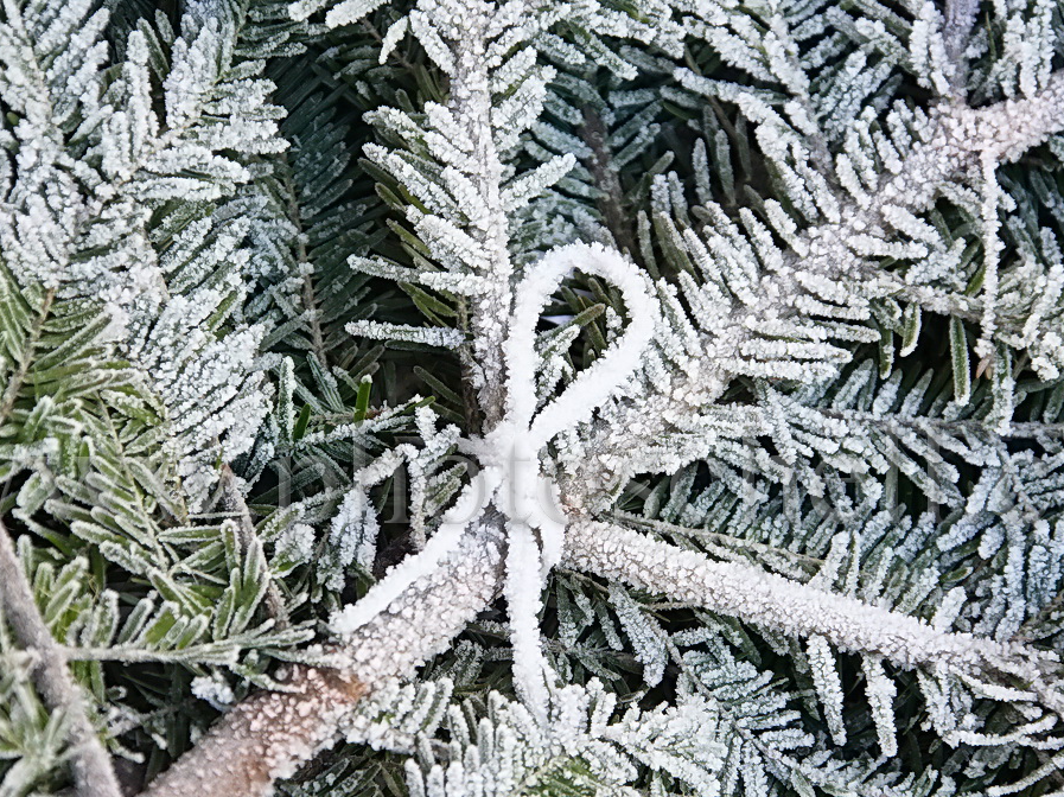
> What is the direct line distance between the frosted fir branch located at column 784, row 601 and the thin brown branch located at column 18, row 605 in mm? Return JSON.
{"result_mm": 191}
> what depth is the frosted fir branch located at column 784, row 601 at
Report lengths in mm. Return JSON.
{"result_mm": 345}
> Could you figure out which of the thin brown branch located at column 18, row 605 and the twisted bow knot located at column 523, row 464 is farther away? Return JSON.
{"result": "twisted bow knot"}
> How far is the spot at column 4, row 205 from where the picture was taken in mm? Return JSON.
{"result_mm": 301}
